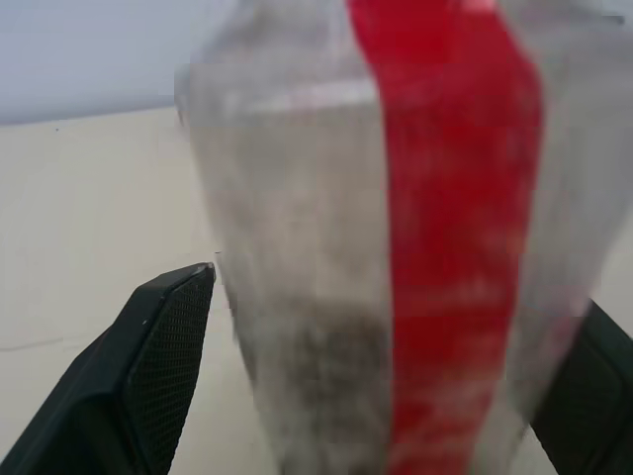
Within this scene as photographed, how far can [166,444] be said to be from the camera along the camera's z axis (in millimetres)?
67

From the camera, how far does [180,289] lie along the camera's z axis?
7.7 centimetres

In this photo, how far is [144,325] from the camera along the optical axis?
0.216 ft

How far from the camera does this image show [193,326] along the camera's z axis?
0.083m

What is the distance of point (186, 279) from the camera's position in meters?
0.083

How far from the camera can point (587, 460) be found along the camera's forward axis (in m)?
0.068

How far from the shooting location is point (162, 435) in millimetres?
66
